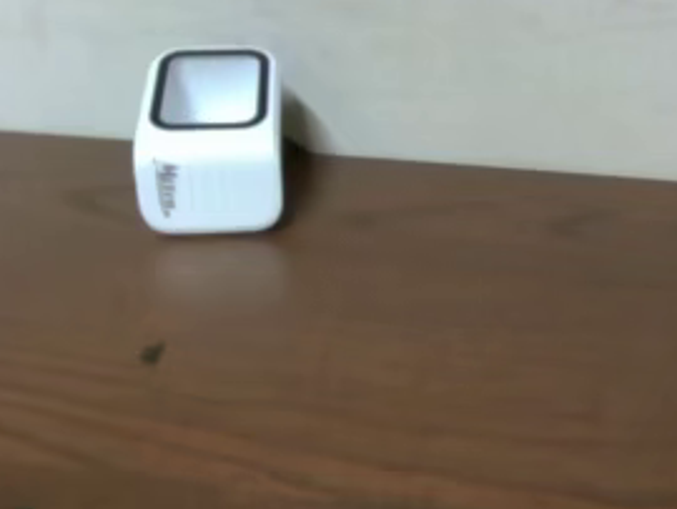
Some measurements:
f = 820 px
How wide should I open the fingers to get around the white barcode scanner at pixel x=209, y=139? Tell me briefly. Measured across, the white barcode scanner at pixel x=209, y=139 comes to 8.7 cm.
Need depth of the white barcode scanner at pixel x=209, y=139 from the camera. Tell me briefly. The distance from the camera to the white barcode scanner at pixel x=209, y=139 is 48.7 cm.
